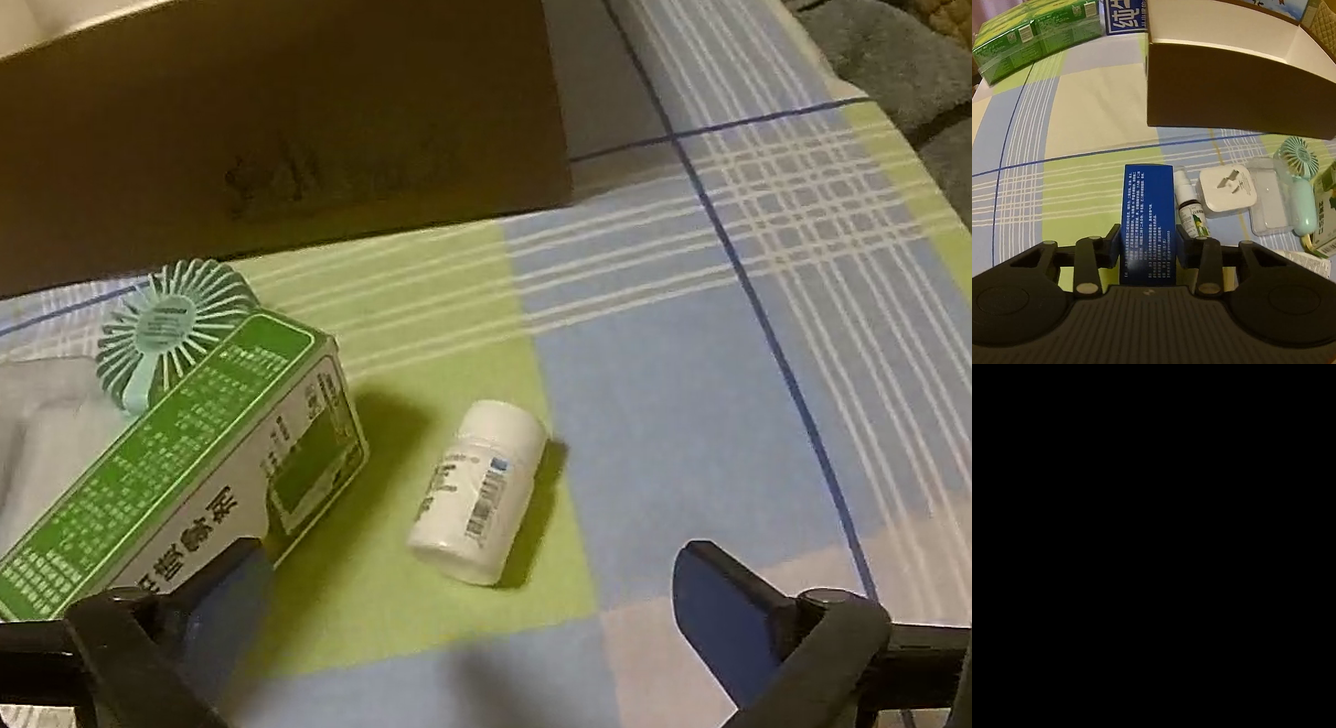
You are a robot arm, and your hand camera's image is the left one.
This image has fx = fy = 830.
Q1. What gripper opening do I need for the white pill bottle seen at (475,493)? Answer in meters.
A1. 0.027 meters

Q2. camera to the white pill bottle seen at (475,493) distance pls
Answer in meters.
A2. 0.218 meters

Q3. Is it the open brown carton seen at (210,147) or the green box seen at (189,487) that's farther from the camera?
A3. the open brown carton

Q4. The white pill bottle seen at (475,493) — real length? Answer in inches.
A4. 2.0 inches

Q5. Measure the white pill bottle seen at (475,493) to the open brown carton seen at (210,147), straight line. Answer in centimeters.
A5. 15.4 centimeters

